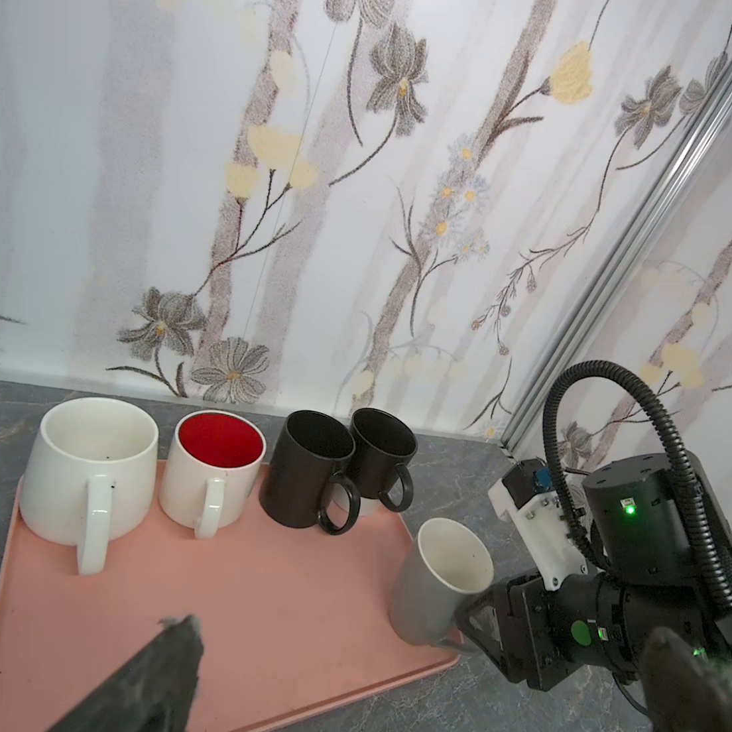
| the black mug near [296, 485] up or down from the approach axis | Down |
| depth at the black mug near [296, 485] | 47 cm |
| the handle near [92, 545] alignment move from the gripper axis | 24 cm left / 15 cm down |
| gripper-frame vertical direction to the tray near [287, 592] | Down |
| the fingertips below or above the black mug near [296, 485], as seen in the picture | Below |
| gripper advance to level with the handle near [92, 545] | 19 cm |
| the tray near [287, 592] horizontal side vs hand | Left |
